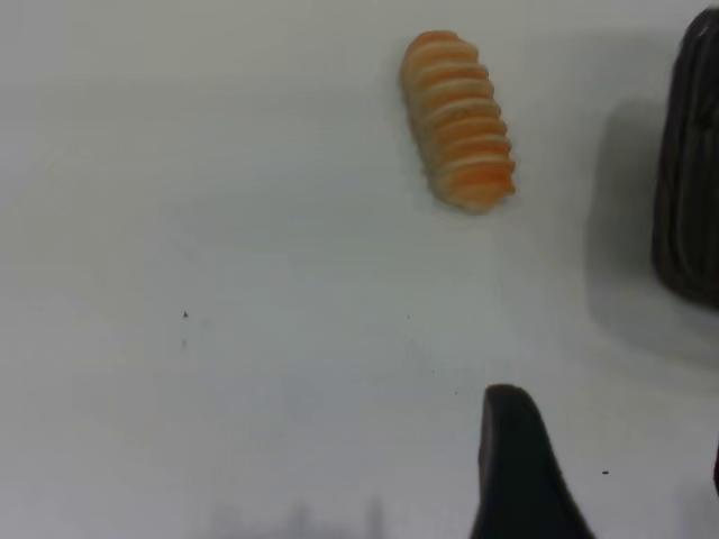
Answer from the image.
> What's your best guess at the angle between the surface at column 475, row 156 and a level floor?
approx. 3°
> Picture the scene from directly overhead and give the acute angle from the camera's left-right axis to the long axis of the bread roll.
approx. 78°
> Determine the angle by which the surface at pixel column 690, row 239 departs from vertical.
approx. 46°
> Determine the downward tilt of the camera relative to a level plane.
approx. 69°
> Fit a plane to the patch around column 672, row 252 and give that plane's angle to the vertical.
approx. 10°
